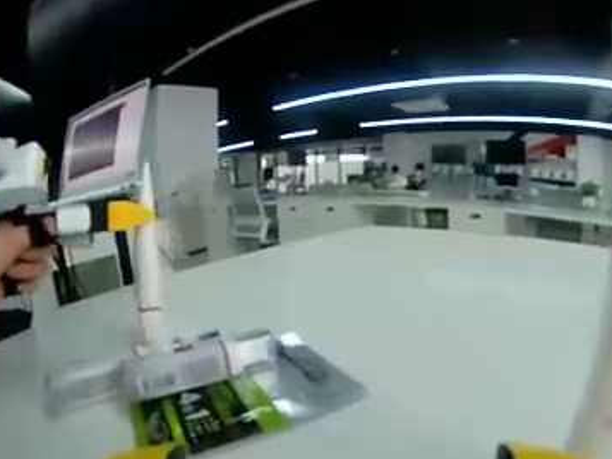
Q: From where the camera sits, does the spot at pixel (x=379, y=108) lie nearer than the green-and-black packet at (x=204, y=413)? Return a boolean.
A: false
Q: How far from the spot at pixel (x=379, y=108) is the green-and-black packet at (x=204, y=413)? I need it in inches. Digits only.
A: 200.9
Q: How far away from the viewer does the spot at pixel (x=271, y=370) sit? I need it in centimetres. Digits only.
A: 25.6
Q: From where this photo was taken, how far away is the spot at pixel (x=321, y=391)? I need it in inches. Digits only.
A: 9.1
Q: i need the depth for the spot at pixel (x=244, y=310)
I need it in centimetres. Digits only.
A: 42.0
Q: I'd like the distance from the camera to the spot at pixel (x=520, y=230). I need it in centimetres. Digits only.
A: 227.3
